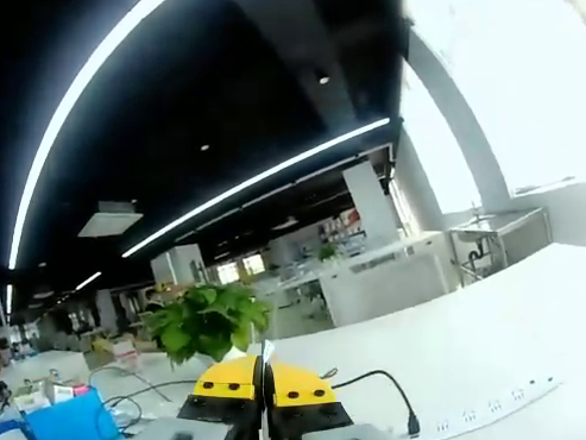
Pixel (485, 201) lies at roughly 1855 millimeters from the camera.
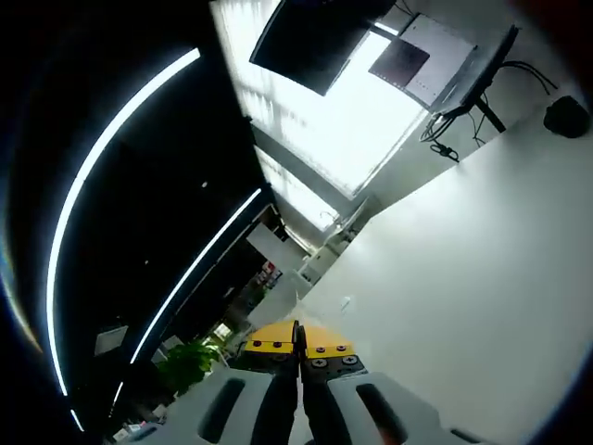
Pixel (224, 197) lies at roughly 3364 millimeters from the camera.
